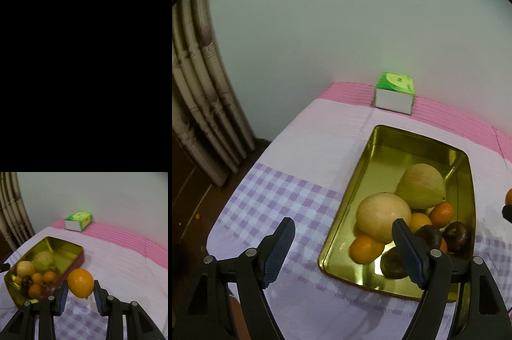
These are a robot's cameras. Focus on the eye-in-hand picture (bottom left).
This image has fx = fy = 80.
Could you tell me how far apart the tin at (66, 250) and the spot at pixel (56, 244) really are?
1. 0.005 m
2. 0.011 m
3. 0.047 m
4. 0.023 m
3
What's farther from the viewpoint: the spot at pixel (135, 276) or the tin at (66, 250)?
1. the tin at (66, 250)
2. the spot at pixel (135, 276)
1
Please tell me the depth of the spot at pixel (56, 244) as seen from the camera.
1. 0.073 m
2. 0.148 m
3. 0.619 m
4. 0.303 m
4
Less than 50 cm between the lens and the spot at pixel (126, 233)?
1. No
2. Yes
2
